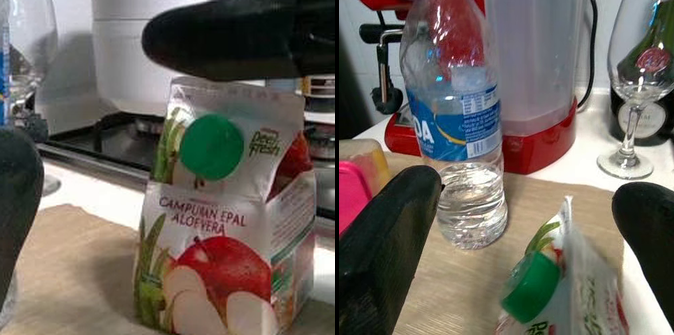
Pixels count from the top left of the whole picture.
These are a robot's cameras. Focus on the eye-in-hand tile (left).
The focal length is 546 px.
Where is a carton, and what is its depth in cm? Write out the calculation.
Pixel: (224, 234)
Opposite edges: (143, 208), (311, 231)
Apparent span = √((311 - 143)² + (231 - 208)²) = 170 px
Real span ≈ 7.6 cm
Distance from the camera = focal length · real span / apparent span = 546 · 7.6 / 170 = 24.4 cm
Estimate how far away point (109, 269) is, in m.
0.306
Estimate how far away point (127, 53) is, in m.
0.491
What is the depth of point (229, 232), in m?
0.220
